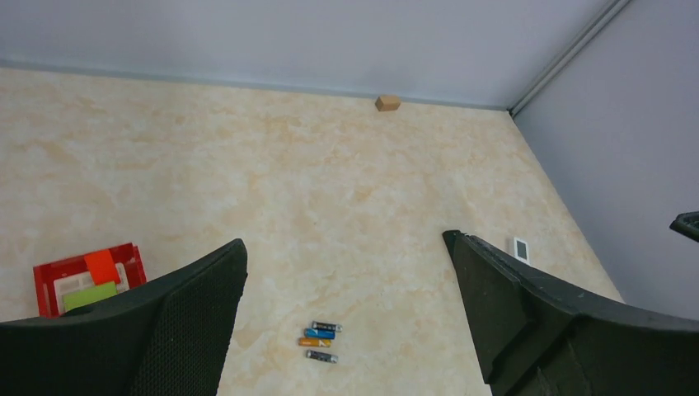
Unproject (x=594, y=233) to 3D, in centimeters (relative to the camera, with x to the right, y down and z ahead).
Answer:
(57.0, 8.3, 83.9)

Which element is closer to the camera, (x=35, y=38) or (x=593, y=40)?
(x=35, y=38)

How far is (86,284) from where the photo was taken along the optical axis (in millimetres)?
422

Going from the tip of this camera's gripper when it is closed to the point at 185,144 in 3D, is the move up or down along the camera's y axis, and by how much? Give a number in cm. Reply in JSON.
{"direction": "up", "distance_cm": 10.6}

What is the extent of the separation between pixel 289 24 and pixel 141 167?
1.150ft

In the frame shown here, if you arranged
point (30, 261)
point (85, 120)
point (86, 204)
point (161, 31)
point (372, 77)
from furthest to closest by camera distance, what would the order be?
1. point (372, 77)
2. point (161, 31)
3. point (85, 120)
4. point (86, 204)
5. point (30, 261)

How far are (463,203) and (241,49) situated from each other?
527 millimetres

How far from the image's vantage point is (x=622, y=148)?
803 mm

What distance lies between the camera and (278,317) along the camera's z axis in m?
0.487

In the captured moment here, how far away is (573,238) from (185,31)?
0.898m

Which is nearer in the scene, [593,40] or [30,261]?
[30,261]

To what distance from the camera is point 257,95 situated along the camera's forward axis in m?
0.695

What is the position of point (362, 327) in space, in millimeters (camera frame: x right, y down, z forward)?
(10, 190, 522)

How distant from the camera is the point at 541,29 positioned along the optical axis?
811 millimetres

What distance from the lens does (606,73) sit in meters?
0.827

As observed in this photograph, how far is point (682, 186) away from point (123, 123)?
1.042m

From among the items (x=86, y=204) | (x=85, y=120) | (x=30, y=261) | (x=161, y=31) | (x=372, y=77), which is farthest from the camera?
(x=372, y=77)

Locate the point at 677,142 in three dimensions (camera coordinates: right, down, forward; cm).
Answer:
(65.3, -11.3, 71.4)

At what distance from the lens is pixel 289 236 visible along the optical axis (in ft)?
1.833

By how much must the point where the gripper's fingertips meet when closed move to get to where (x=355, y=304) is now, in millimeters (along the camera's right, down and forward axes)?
(0, 141, 389)

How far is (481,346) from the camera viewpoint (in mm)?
121

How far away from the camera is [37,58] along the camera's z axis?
0.565 meters

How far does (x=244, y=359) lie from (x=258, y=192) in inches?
9.91

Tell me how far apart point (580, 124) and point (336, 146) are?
0.638 meters

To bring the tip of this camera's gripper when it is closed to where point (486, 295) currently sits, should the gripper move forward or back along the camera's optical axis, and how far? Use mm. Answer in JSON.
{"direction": "back", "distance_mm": 31}

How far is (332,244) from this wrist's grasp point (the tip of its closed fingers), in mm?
434

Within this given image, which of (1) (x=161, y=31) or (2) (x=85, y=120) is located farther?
(1) (x=161, y=31)
